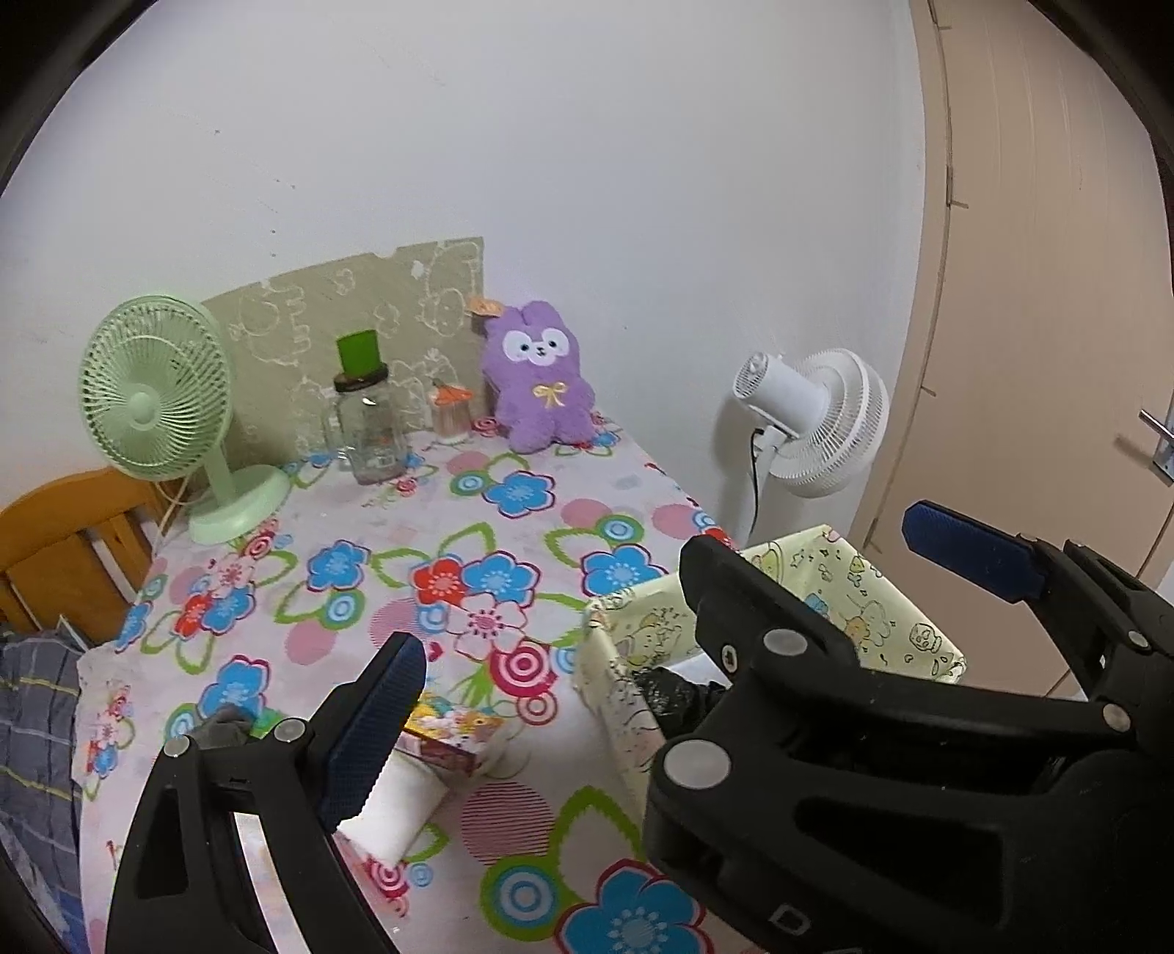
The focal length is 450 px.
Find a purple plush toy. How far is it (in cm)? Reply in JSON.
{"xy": [532, 352], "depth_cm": 56.9}
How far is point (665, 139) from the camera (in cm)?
52.8
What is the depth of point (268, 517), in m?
0.472
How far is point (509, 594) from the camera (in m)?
0.385
